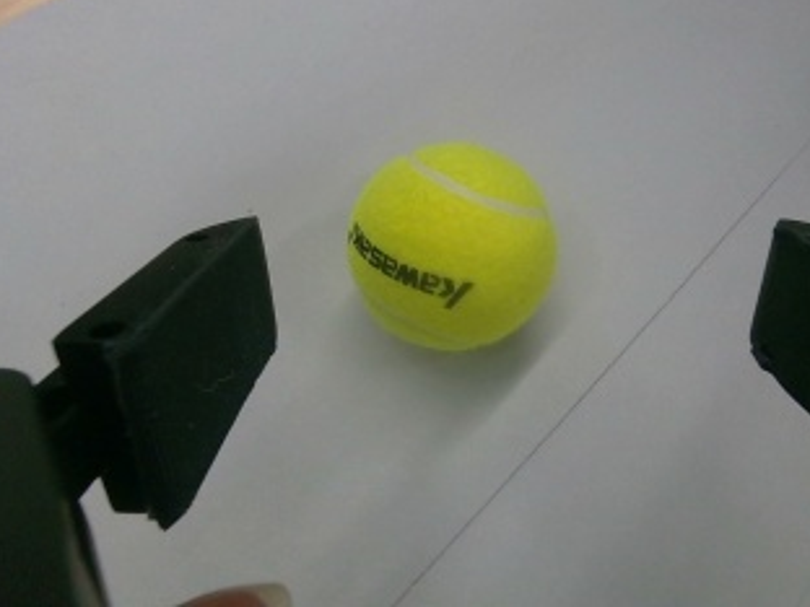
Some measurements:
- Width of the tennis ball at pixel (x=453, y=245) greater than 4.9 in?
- no
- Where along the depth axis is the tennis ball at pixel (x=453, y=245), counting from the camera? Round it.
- 15 cm
